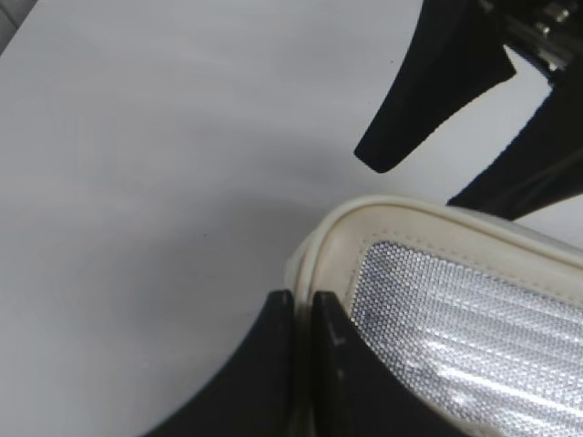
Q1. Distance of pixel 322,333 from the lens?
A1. 0.09 m

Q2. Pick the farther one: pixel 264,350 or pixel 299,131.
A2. pixel 299,131

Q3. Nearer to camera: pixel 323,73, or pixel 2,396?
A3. pixel 2,396

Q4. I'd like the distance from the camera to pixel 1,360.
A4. 0.26 m

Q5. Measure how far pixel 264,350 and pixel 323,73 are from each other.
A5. 0.26 m

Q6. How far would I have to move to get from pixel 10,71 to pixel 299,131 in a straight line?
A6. 0.21 m

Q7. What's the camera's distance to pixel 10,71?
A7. 0.31 m

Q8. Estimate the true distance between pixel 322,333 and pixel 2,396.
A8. 0.24 m

